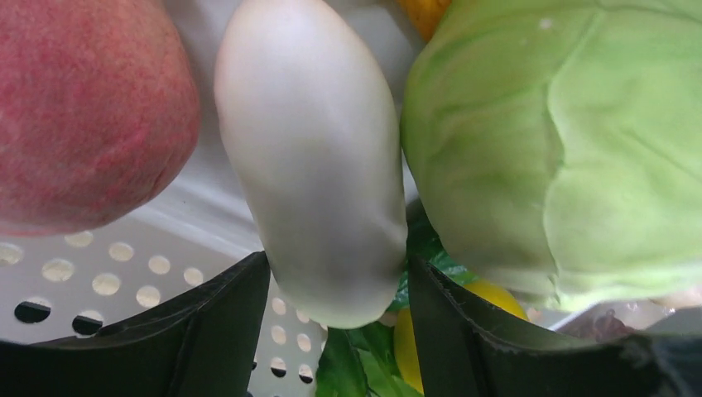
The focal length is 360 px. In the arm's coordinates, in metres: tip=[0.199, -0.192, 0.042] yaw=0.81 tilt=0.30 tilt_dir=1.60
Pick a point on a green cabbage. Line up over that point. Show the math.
Green cabbage: at (551, 111)
Spot straight below the gripper: (338, 259)
Gap right in the picture ≈ 0.034 m
Gap up in the picture ≈ 0.082 m
Picture right, in the arm's axes = (cos(yaw), sin(yaw)) = (cos(0.81), sin(0.81)) = (0.689, 0.724)
Picture up, in the arm's axes = (-sin(yaw), cos(yaw)) = (-0.724, 0.689)
Move = gap right × picture right + gap up × picture up = 0.034 × (0.689, 0.724) + 0.082 × (-0.724, 0.689) = (-0.036, 0.081) m
Goal = tip + move = (0.199, -0.192) + (-0.036, 0.081) = (0.163, -0.111) m
Length of the move = √((-0.036)² + 0.081²) = 0.089 m
Already lined up (within 0.02 m)? 0.089 ≥ 0.02, so no
